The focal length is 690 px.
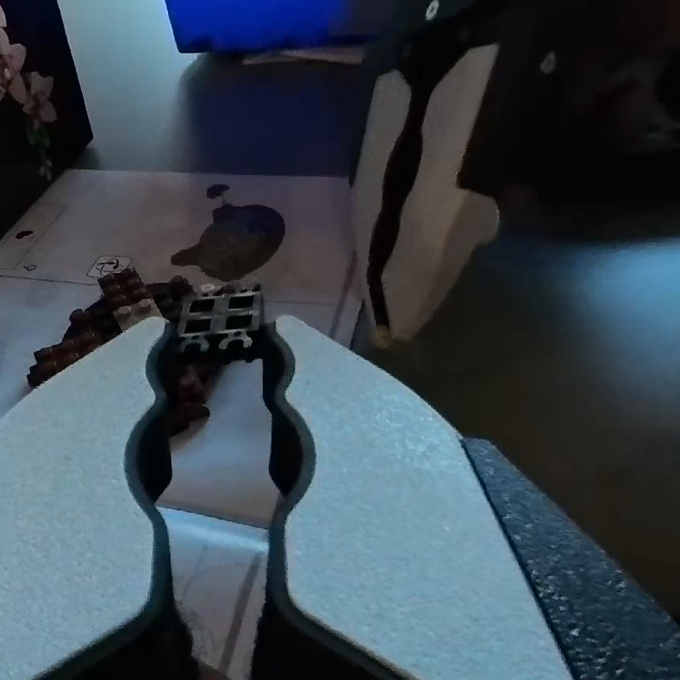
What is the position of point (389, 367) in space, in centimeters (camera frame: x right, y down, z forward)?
(1.5, 1.0, 24.3)

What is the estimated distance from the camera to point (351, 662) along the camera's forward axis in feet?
0.219

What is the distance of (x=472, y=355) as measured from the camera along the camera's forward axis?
0.809ft

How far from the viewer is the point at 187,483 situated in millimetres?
204

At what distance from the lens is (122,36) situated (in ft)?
1.681

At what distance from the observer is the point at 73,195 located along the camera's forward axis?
13.36 inches

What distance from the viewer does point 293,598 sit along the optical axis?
2.83 inches

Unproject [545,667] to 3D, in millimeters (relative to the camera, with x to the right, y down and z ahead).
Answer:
(19, 31, 69)

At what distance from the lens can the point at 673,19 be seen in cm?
25.5

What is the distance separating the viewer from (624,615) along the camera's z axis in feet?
0.248

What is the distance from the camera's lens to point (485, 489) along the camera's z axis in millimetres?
90

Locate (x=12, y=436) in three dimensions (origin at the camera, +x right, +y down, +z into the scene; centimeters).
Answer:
(-4.6, 1.3, 8.9)
